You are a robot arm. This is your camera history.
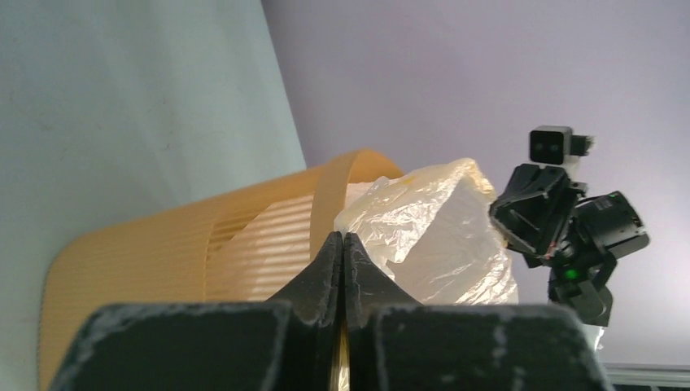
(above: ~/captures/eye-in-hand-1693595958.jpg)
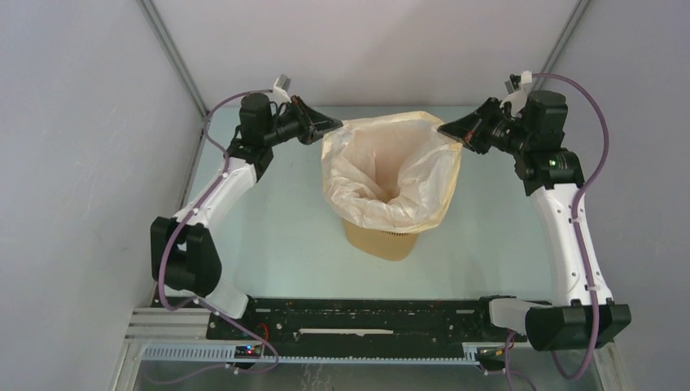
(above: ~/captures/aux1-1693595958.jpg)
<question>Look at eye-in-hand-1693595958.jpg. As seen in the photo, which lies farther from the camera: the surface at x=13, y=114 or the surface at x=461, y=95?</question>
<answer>the surface at x=461, y=95</answer>
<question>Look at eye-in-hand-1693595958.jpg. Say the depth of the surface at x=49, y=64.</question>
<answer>13.3 in</answer>
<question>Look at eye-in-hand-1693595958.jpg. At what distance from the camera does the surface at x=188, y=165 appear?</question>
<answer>19.0 in</answer>
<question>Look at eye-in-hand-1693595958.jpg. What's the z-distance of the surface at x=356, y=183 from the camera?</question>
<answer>9.2 in</answer>
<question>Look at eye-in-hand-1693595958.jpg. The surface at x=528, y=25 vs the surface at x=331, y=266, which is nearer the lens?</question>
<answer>the surface at x=331, y=266</answer>
